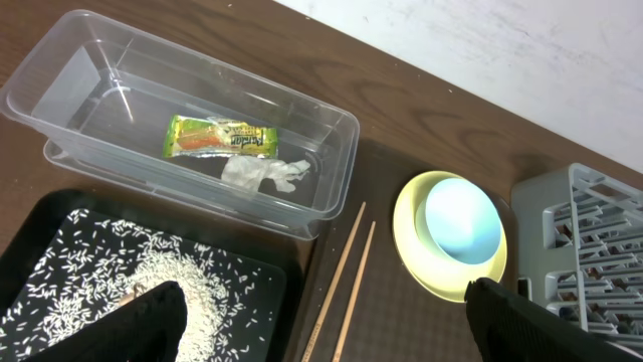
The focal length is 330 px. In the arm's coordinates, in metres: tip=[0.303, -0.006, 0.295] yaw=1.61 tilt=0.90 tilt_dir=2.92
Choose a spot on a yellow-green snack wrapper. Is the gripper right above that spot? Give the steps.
Yellow-green snack wrapper: at (217, 136)
Going straight down, the gripper lands at: (236, 312)
Gap right in the image ≈ -0.047 m
Gap up in the image ≈ 0.204 m
Image right, in the arm's axes = (cos(yaw), sin(yaw)) = (cos(1.61), sin(1.61)) = (-0.039, 0.999)
Image up, in the arm's axes = (-sin(yaw), cos(yaw)) = (-0.999, -0.039)
Move = gap right × image right + gap up × image up = -0.047 × (-0.039, 0.999) + 0.204 × (-0.999, -0.039) = (-0.202, -0.055) m
Target = tip + move = (0.303, -0.006) + (-0.202, -0.055) = (0.101, -0.061) m
Length of the move = √((-0.202)² + (-0.055)²) = 0.209 m
Lined up (within 0.02 m)? 0.209 ≥ 0.02, so no
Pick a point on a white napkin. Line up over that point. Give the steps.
White napkin: at (246, 170)
Going straight down, the gripper lands at: (236, 312)
Gap right in the image ≈ -0.008 m (as if seen from straight overhead; perspective puts the point's pixel right of the landing spot)
Gap up in the image ≈ 0.156 m
Image right, in the arm's axes = (cos(yaw), sin(yaw)) = (cos(1.61), sin(1.61)) = (-0.039, 0.999)
Image up, in the arm's axes = (-sin(yaw), cos(yaw)) = (-0.999, -0.039)
Move = gap right × image right + gap up × image up = -0.008 × (-0.039, 0.999) + 0.156 × (-0.999, -0.039) = (-0.156, -0.014) m
Target = tip + move = (0.303, -0.006) + (-0.156, -0.014) = (0.147, -0.020) m
Length of the move = √((-0.156)² + (-0.014)²) = 0.157 m
Lined up before the move (within 0.02 m)? 0.157 ≥ 0.02, so no
